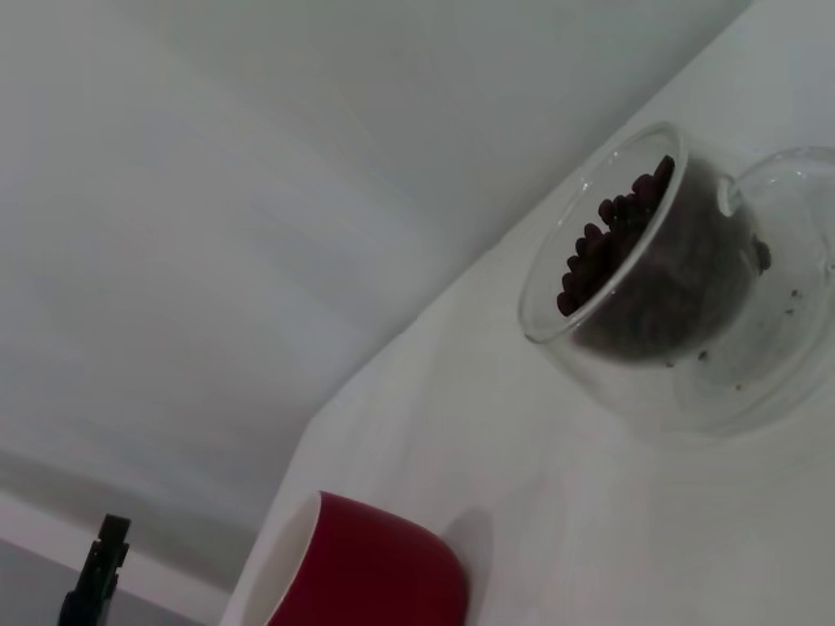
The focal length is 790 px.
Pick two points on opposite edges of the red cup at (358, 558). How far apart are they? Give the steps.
True size ≈ 9.9 cm
Edges: (268, 558), (455, 558)
Size in the image = 455 - 268 = 187 px
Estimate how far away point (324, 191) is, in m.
0.677
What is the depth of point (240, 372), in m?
0.948
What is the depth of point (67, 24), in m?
0.613
